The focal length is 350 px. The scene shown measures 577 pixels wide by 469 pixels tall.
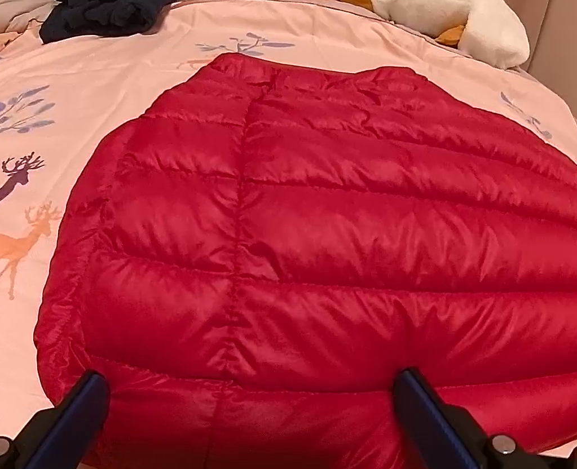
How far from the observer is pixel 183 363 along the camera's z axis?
92mm

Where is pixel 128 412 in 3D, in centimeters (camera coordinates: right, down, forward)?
(-4.7, 5.3, 8.6)

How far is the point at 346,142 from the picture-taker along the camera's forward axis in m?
0.139

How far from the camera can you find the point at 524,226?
4.82 inches

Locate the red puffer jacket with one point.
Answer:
(346, 258)

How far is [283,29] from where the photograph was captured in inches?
24.04

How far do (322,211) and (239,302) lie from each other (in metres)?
0.041

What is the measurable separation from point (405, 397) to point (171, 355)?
0.072m

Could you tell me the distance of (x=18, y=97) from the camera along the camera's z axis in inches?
12.62

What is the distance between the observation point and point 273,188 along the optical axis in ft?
0.394

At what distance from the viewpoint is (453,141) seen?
0.151m

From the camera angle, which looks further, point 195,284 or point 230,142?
point 230,142

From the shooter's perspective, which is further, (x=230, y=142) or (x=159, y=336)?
(x=230, y=142)

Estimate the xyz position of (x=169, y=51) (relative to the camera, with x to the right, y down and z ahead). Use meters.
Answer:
(-0.172, -0.287, 0.460)

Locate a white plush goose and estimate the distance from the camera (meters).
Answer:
(443,12), 0.683 meters

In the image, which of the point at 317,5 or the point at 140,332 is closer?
the point at 140,332

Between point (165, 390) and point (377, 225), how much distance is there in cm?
8.5

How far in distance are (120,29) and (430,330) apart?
707 mm

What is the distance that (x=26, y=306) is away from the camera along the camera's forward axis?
0.435ft
